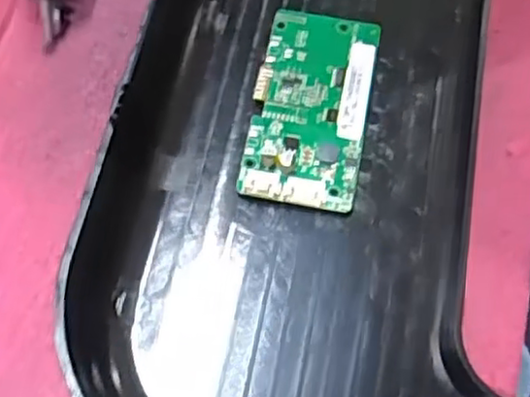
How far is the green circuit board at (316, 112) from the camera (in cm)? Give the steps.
Endpoints: (329, 15), (294, 207)
True span ≈ 8.4 cm
Span in the image = sqrt((329 - 294)^2 + (207 - 15)^2) = 195 px
Focal length ≈ 690 px
Distance = focal length * true span / span in the image = 690 * 8.4 / 195 = 29.7 cm
